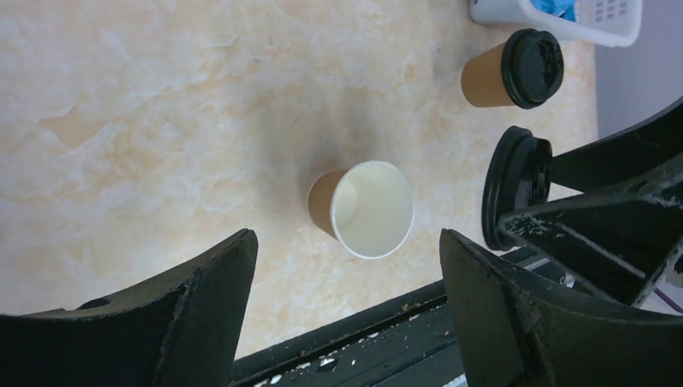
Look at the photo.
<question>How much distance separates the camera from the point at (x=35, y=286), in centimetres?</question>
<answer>27.2 cm</answer>
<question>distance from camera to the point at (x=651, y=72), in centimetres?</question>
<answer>61.4 cm</answer>
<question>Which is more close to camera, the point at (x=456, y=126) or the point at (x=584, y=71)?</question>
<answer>the point at (x=456, y=126)</answer>
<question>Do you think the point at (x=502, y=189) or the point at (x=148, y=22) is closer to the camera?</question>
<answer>the point at (x=502, y=189)</answer>
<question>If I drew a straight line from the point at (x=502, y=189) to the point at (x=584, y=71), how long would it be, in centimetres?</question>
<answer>55.3 cm</answer>
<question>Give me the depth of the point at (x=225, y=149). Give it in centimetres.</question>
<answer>33.4 cm</answer>
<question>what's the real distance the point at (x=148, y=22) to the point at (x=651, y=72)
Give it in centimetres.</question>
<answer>78.6 cm</answer>
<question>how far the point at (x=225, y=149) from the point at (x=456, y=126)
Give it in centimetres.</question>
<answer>30.5 cm</answer>
